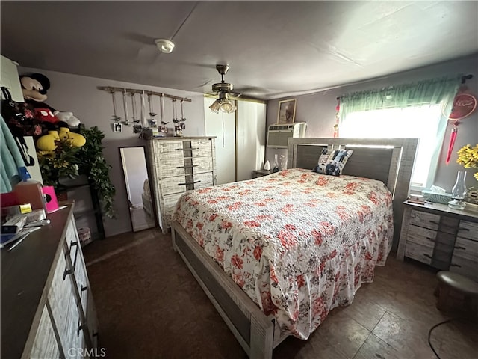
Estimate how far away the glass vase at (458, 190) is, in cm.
192.9
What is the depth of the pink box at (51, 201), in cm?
128.3
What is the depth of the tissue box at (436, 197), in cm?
207.6
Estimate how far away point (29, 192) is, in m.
1.13
